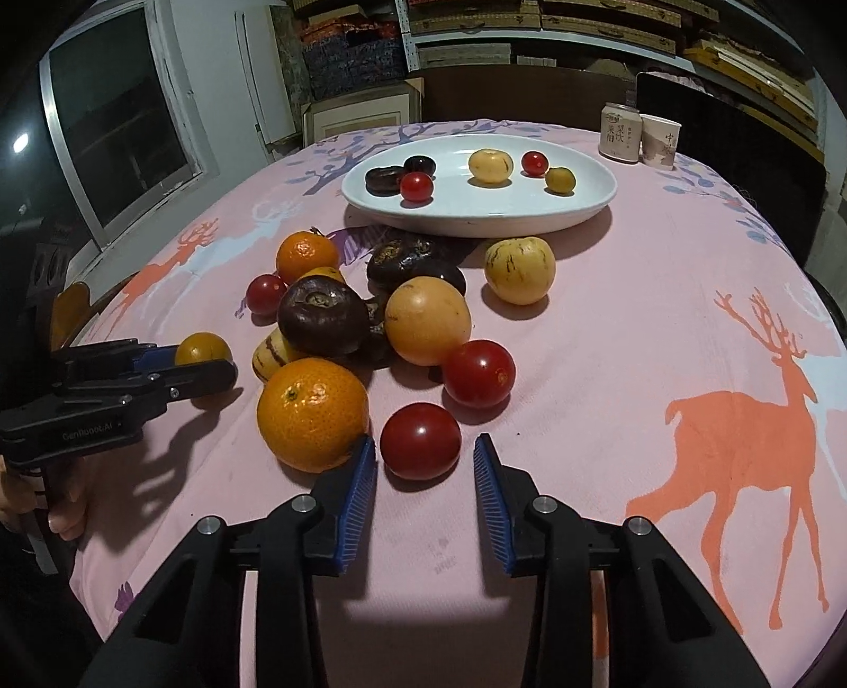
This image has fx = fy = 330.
Could you tell me whether the red tomato located at (422, 438) would fit into a gap 0.012 m wide? Return a boolean.

False

Give the depth of the paper cup located at (660, 135) relative to the camera. Answer in metres.

0.294 m

